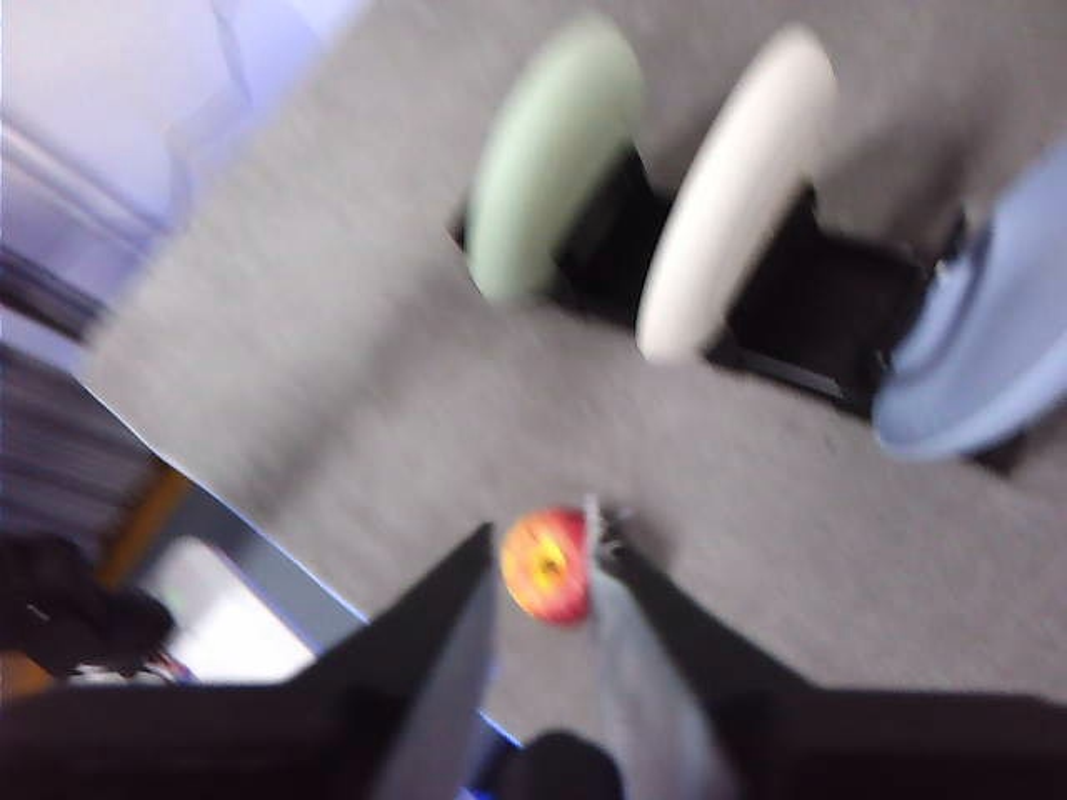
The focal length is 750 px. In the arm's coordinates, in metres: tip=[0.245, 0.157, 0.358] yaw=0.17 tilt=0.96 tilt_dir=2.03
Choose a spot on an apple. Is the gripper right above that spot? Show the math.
Apple: at (546, 572)
Spot straight below the gripper: (779, 745)
Offset right in the image: about -0.112 m
Offset up in the image: about 0.089 m
Image right, in the arm's axes = (cos(yaw), sin(yaw)) = (cos(0.17), sin(0.17)) = (0.986, 0.169)
Image up, in the arm's axes = (-sin(yaw), cos(yaw)) = (-0.169, 0.986)
Move = offset right * image right + offset up * image up = -0.112 * (0.986, 0.169) + 0.089 * (-0.169, 0.986) = (-0.125, 0.069) m
Goal = tip + move = (0.245, 0.157) + (-0.125, 0.069) = (0.120, 0.226) m
Length of the move = sqrt((-0.125)^2 + 0.069^2) = 0.143 m
Lined up (within 0.02 m)? 0.143 >= 0.02, so no
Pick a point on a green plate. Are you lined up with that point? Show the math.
Green plate: at (551, 160)
Spot straight below the gripper: (779, 745)
Offset right in the image: about -0.075 m
Offset up in the image: about 0.329 m
Image right, in the arm's axes = (cos(yaw), sin(yaw)) = (cos(0.17), sin(0.17)) = (0.986, 0.169)
Image up, in the arm's axes = (-sin(yaw), cos(yaw)) = (-0.169, 0.986)
Move = offset right * image right + offset up * image up = -0.075 * (0.986, 0.169) + 0.329 * (-0.169, 0.986) = (-0.130, 0.312) m
Goal = tip + move = (0.245, 0.157) + (-0.130, 0.312) = (0.115, 0.469) m
Length of the move = sqrt((-0.130)^2 + 0.312^2) = 0.338 m
Lined up (within 0.02 m)? 0.338 >= 0.02, so no
